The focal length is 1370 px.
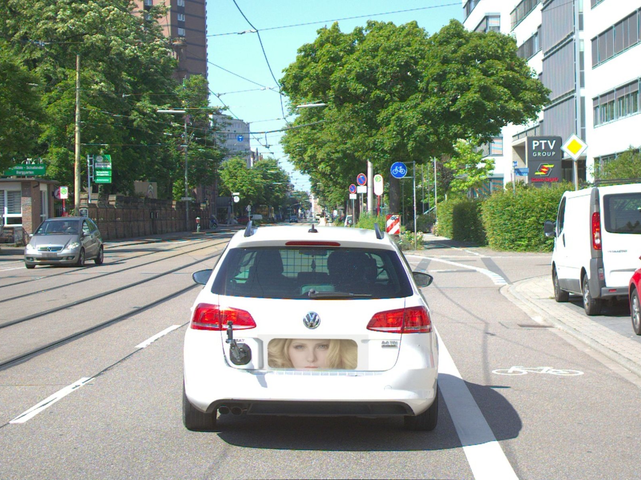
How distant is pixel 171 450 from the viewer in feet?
28.5

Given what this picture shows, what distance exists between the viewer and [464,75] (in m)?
51.8

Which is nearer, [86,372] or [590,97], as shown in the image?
[86,372]

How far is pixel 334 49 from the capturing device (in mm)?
55198

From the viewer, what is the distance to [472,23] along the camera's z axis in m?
56.5

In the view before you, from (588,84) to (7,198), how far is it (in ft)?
103

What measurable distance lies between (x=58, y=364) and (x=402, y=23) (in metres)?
45.2

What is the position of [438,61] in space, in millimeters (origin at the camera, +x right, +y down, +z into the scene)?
(4552, -6817, 52688)

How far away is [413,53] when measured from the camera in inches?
2044

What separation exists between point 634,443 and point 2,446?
13.8 feet

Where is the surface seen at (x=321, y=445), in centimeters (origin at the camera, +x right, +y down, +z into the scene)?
(1, 132, 885)

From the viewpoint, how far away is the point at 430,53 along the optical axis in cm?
5325

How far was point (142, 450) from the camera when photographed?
873cm

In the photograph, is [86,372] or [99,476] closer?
[99,476]

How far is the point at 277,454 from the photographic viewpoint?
342 inches

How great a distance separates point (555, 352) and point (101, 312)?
321 inches

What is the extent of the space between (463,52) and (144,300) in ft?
98.6

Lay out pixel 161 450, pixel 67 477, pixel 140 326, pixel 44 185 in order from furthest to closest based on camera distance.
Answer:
pixel 44 185
pixel 140 326
pixel 161 450
pixel 67 477

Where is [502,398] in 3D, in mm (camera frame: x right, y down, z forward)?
(1505, 1304, 11364)

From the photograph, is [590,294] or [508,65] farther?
[508,65]

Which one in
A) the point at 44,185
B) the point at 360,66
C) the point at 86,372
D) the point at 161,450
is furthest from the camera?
the point at 44,185

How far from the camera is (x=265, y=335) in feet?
27.0

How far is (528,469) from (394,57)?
44.8m
